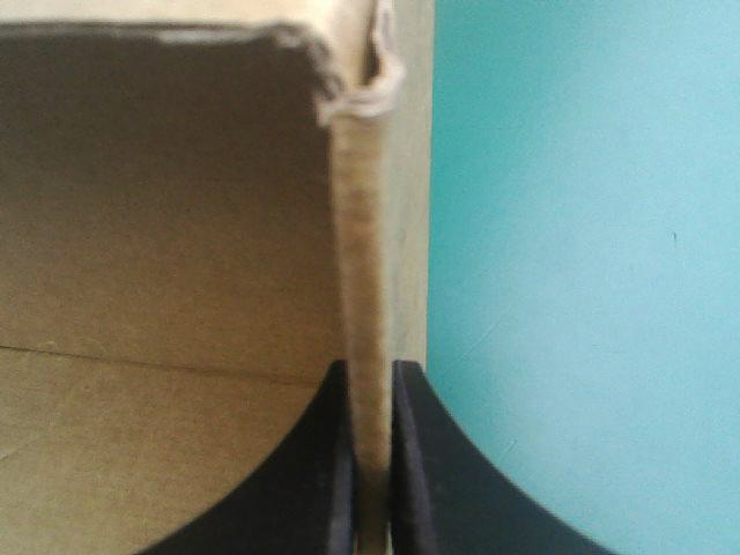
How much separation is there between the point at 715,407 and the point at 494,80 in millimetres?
212

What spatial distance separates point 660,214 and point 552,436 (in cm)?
12.2

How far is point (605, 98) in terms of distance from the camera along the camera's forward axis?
0.323m

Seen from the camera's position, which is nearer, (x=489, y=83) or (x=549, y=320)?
(x=549, y=320)

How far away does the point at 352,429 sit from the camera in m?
0.090

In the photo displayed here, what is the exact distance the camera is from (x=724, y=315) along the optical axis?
0.830 feet

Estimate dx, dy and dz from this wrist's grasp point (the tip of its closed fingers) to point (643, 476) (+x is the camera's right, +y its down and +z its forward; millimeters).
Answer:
(109, 59, 110)

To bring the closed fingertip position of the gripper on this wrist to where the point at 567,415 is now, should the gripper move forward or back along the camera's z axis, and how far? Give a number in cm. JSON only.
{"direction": "forward", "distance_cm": 12.6}

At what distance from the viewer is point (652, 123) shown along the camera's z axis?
0.308 metres

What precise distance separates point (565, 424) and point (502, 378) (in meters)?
0.032

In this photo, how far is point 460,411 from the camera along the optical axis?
26.0 cm

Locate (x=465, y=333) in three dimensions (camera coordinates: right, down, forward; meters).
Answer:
(0.046, 0.040, 0.275)

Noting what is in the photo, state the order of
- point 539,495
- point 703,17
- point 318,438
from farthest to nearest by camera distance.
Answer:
point 703,17 > point 539,495 > point 318,438

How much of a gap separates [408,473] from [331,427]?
0.052 ft

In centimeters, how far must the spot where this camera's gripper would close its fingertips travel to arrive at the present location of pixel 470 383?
15.1

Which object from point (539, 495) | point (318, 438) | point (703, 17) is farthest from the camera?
point (703, 17)

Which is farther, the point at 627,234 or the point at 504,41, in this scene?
the point at 504,41

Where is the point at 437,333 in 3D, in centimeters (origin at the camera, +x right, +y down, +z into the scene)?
(3.4, 4.0, 27.8)

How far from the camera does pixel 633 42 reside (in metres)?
0.339

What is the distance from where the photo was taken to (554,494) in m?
0.236

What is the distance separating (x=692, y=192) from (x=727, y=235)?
0.089 feet

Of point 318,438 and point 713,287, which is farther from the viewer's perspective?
point 713,287

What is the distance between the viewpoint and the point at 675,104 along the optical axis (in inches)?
12.22

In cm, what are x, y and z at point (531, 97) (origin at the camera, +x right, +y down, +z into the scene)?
(9.5, -9.0, 33.6)

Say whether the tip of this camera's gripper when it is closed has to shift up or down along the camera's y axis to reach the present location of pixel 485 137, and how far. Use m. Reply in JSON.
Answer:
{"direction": "up", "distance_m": 0.098}

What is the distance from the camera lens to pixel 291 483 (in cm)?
7.4

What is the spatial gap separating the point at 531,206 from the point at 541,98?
7.4cm
